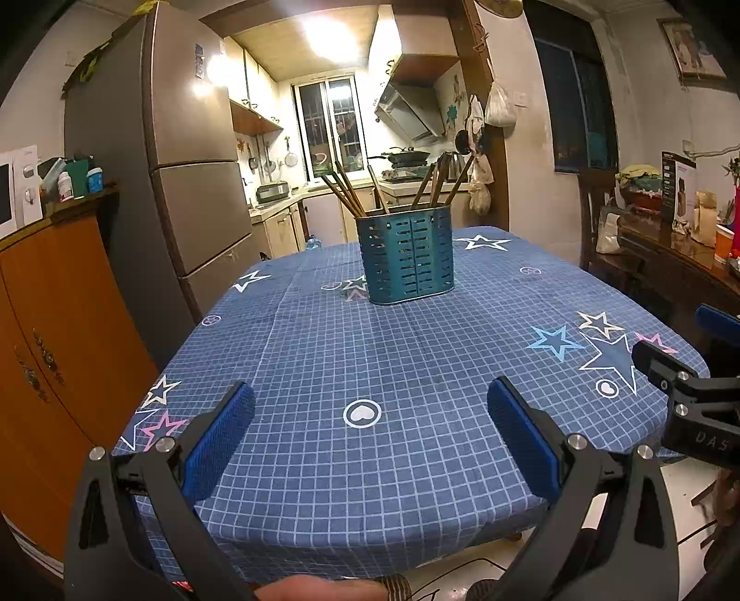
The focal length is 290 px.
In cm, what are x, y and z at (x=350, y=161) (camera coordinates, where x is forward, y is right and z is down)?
(327.5, -26.0, -184.1)

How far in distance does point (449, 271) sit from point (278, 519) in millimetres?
414

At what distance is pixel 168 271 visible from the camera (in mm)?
722

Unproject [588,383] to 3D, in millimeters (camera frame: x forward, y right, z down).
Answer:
(225, 227, 81)

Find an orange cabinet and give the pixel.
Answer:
(60, 333)

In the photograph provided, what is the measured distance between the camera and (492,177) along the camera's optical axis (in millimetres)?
1346

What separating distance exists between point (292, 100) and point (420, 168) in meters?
2.103

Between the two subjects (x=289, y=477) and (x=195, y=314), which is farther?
(x=195, y=314)

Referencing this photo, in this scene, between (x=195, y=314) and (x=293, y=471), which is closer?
(x=293, y=471)

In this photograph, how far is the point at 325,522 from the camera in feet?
0.528

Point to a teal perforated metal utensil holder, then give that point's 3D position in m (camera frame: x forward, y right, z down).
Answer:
(407, 257), at (0.426, 0.055, -0.074)

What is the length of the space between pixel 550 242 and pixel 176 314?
1.926 metres

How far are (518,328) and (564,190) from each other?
158.1cm

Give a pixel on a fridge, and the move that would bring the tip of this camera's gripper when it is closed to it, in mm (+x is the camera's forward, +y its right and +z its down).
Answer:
(184, 162), offset (558, -607, -504)

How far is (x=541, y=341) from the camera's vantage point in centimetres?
30.3

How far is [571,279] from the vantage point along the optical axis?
42.9 centimetres

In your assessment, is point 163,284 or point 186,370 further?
point 163,284

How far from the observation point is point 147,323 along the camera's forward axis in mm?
794

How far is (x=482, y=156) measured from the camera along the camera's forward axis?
1326 mm

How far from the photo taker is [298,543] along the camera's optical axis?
0.145m
